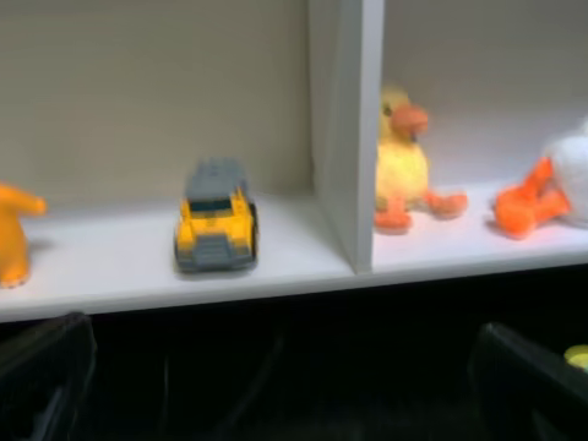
Prompt: I need to know: is pixel (121, 22) over 300 mm from the camera?
Response: Yes

Prompt: I need to know: is pixel (53, 365) over 150 mm from the camera?
Response: No

Prompt: I need to know: is pixel (457, 266) over 200 mm from the camera?
Response: Yes

Prompt: I need to know: is pixel (414, 124) over 200 mm from the camera?
Response: Yes

Prompt: I need to know: is pixel (203, 207) over 230 mm from the camera?
Response: Yes

